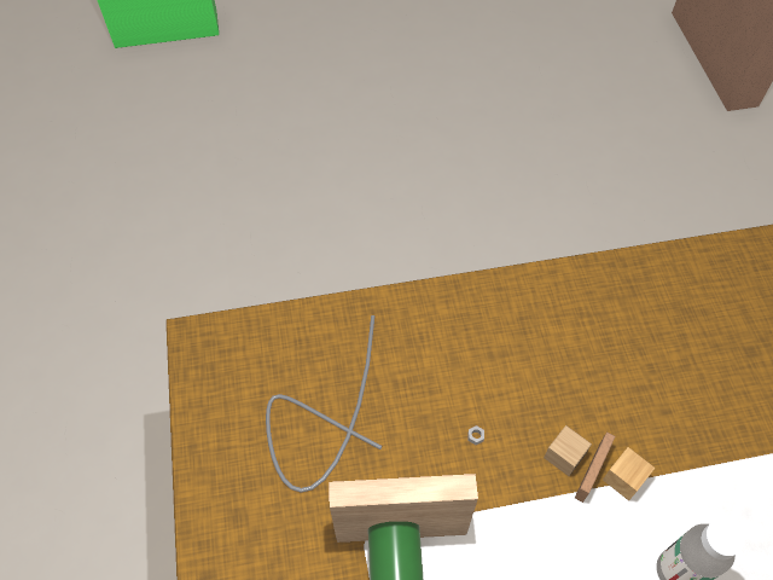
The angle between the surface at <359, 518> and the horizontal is 90 deg.
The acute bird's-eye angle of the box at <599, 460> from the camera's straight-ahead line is 31 deg.
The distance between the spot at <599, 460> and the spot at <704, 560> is 5.6 inches.
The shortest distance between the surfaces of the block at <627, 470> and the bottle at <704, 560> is 2.2 inches.
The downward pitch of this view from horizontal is 58 deg.
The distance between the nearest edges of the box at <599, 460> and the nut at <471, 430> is 4.2 inches.
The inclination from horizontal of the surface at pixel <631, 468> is 0 deg.
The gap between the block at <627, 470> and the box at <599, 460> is 0.3 inches.
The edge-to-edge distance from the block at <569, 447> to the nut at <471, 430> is 2.5 inches.
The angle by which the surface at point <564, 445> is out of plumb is 90 deg.
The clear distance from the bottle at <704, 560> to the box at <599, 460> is 3.3 inches.
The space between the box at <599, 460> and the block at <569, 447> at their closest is 0.3 inches.
